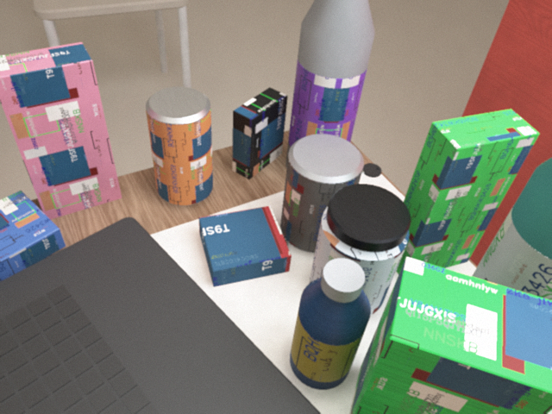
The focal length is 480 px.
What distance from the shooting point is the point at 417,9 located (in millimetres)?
2643

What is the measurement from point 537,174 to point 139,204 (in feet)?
1.329

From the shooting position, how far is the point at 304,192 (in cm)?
46.6

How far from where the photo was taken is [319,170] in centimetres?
45.4

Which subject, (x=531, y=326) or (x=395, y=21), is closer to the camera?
(x=531, y=326)

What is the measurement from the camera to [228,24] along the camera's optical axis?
2355 millimetres

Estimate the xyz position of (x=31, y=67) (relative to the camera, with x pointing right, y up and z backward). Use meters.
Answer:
(-0.213, 0.122, -0.423)

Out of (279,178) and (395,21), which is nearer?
(279,178)

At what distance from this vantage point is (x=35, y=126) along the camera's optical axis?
17.85 inches

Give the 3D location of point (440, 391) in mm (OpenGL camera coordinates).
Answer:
(101, -113, -298)

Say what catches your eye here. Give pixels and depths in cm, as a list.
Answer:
- key (372, 170): 62.6 cm
- bottle (329, 325): 35.4 cm
- box (59, 127): 46.6 cm
- jar (364, 235): 39.2 cm

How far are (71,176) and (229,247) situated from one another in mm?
185

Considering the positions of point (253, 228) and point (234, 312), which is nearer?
point (234, 312)

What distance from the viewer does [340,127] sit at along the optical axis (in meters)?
0.543

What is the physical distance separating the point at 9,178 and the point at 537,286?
1.539 metres

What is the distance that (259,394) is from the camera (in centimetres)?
39.9

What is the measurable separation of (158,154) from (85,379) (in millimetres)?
230

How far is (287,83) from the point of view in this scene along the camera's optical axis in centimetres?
201.3
